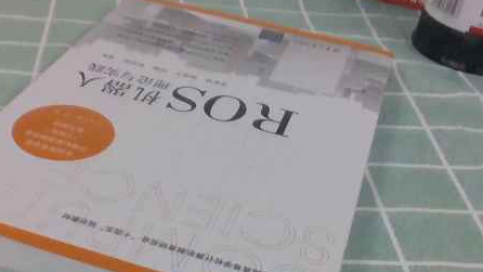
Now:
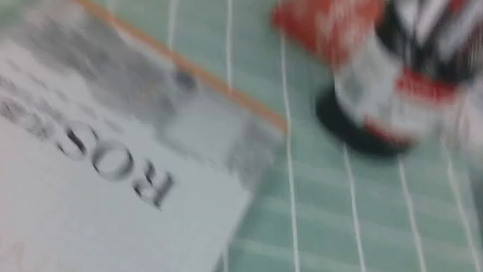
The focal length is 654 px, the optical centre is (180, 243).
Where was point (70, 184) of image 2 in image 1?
[190, 132]
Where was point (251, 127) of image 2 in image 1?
[354, 62]
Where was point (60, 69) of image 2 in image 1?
[152, 52]
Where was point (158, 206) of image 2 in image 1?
[283, 136]
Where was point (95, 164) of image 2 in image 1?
[210, 114]
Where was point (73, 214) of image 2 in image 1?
[200, 153]
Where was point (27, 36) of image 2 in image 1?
[115, 34]
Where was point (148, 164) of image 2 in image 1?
[262, 105]
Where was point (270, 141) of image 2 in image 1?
[377, 69]
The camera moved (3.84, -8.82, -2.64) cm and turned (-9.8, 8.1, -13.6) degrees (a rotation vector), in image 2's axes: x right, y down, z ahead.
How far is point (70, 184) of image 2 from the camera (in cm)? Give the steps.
Match in image 1: (190, 132)
Lens distortion: small
Without the rotation = (190, 132) rotated by (9.8, -8.1, 13.6) degrees = (137, 7)
Shift in y = 7 - 184 = -177 px
Pixels from centre = 7 - 243 = -236 px
Depth = (focal length * move down - pixels from centre * move ahead) / shift = (654 * (-8.82) - (-236) * (-2.64)) / (-177) = (-5768.28 - 623.04) / (-177) = -6391.32 / (-177) = 36.1 cm
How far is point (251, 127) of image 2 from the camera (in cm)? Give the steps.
Match in image 1: (354, 62)
Lens distortion: small
Without the rotation = (354, 62) rotated by (9.8, -8.1, 13.6) degrees = (317, -19)
Shift in y = -19 - 127 = -146 px
Pixels from centre = -19 - 243 = -262 px
Depth = (focal length * move down - pixels from centre * move ahead) / shift = (654 * (-8.82) - (-262) * (-2.64)) / (-146) = (-5768.28 - 691.68) / (-146) = -6459.96 / (-146) = 44.2 cm
